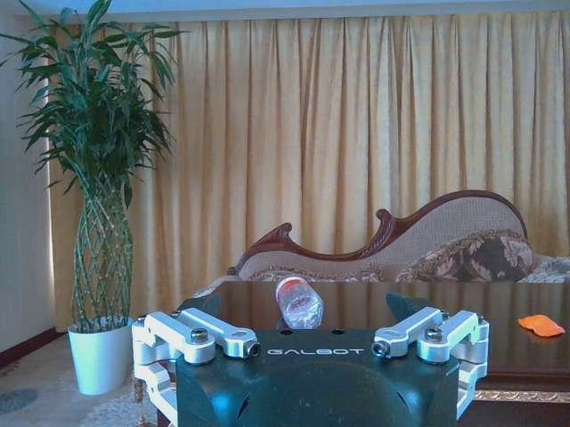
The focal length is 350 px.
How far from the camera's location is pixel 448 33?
251.8 cm

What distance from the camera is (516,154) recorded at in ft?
8.254

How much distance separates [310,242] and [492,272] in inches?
47.63

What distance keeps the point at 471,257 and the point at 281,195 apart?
1.324 metres

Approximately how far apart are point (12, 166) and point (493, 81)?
3.375 metres

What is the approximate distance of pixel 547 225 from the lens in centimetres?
252.2

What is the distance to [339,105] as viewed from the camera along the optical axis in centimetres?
253.5

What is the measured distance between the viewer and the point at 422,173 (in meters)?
2.533

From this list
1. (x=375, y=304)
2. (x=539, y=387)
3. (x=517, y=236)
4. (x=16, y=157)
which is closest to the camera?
(x=539, y=387)

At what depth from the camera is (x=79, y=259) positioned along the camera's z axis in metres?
1.886

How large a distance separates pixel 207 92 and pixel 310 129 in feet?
2.629

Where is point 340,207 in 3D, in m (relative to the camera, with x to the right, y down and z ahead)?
(0.393, -0.078, 2.573)

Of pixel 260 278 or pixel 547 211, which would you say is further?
pixel 547 211

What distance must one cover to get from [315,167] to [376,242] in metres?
0.814

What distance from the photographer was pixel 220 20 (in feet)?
8.316

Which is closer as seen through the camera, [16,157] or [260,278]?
[260,278]

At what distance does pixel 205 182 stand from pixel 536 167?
242.0 centimetres

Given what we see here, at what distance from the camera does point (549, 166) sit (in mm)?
2510

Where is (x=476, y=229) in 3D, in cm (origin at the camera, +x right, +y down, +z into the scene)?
(103.1, 6.3, 190.3)

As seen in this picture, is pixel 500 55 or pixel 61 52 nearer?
pixel 61 52

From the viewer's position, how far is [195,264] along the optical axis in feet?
8.585

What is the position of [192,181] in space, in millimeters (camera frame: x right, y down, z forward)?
(-695, -277, 2591)

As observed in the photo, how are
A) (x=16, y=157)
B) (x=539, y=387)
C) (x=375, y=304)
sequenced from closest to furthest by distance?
1. (x=539, y=387)
2. (x=375, y=304)
3. (x=16, y=157)
